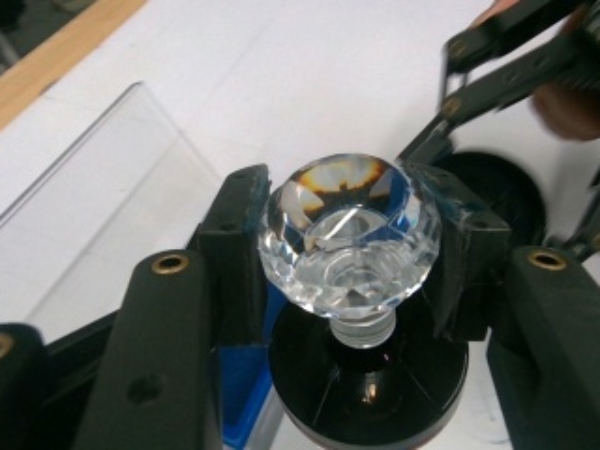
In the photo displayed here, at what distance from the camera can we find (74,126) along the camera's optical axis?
1.143 feet

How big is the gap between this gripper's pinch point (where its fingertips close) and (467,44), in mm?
95

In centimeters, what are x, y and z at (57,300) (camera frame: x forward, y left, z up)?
(25.4, 14.8, -4.7)

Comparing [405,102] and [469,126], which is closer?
[469,126]

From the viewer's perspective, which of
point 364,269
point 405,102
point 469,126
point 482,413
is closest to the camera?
point 364,269

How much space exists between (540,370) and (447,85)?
0.431 feet

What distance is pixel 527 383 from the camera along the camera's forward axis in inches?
2.69

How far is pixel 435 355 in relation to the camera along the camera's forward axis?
10.0 centimetres

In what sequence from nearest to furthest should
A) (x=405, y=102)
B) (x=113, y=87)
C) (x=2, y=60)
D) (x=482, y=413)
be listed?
1. (x=482, y=413)
2. (x=405, y=102)
3. (x=113, y=87)
4. (x=2, y=60)

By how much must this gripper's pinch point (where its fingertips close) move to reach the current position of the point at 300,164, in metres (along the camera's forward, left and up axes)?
(0.193, 0.008, 0.040)

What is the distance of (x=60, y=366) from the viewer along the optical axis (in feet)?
0.229

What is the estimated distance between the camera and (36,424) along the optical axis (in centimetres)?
6.2

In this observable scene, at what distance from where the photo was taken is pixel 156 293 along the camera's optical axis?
0.072 m

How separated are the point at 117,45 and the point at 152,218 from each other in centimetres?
23.2

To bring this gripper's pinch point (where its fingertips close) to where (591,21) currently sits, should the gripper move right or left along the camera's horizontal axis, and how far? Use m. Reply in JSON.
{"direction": "right", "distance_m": 0.091}

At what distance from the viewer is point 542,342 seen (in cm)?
6.2

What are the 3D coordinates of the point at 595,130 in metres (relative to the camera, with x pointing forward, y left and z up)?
(0.163, -0.123, 0.039)

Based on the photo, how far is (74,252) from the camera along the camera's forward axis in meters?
0.268

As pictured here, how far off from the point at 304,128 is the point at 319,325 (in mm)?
236

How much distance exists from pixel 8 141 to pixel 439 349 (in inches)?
14.97

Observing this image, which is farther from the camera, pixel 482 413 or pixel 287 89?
pixel 287 89

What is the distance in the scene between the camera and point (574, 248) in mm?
148

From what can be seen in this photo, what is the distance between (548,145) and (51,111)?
40.6 cm

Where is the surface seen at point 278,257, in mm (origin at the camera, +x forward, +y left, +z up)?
(88, 4, -7)

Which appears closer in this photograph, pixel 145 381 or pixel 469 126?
pixel 145 381

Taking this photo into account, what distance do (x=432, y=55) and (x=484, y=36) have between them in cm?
23.2

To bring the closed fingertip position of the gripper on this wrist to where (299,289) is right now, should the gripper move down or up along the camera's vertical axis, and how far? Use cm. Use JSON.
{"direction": "down", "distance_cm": 1.8}
